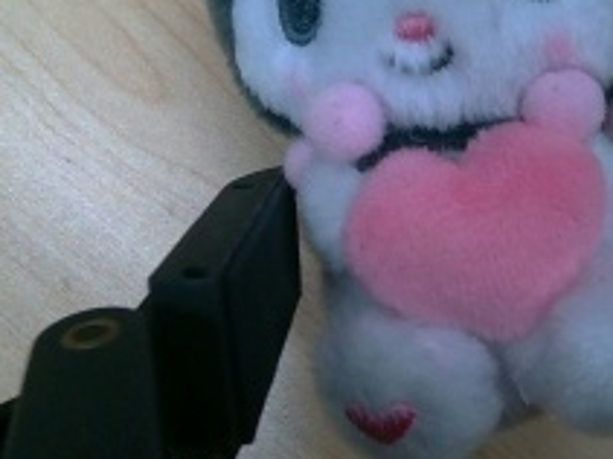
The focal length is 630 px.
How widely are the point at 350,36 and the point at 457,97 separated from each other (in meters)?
0.02

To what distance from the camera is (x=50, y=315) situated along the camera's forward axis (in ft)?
0.43

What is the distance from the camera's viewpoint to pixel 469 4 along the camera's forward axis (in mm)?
73

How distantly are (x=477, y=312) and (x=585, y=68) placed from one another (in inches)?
1.28

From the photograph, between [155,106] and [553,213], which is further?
[155,106]

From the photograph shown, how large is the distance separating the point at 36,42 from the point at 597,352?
11.7 cm

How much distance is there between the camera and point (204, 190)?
12.6 centimetres

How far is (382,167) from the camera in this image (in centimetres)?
7.5

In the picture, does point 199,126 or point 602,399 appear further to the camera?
point 199,126

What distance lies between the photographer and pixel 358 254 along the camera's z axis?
7.5 centimetres

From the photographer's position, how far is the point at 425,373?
7.3 cm

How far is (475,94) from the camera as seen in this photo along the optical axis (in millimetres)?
75

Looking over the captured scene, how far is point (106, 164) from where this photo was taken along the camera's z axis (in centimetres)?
12.9

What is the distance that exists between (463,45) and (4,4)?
0.10m

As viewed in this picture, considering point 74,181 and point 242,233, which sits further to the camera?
point 74,181

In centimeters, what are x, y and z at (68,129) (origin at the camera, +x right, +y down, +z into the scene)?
(-4.5, -2.0, 13.0)

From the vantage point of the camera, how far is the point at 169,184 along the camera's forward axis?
12.8 cm

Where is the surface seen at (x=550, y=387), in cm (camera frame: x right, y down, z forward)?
(2.8, 1.8, 6.9)

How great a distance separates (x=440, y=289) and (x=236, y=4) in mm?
49

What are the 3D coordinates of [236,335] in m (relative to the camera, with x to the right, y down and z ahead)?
(-0.007, 0.011, 0.072)
